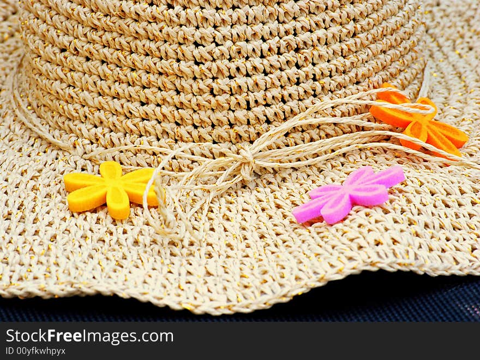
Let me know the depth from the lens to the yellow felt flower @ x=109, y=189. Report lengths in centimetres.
approx. 33.7 cm

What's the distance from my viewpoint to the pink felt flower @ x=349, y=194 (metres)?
approx. 0.328 m

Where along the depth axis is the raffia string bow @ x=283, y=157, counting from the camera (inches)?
approx. 13.7 in

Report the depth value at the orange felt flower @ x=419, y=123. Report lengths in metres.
approx. 0.355 m

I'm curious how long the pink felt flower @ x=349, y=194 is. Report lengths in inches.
approx. 1.7 in

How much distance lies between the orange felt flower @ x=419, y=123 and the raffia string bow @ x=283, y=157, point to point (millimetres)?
approx. 57 mm

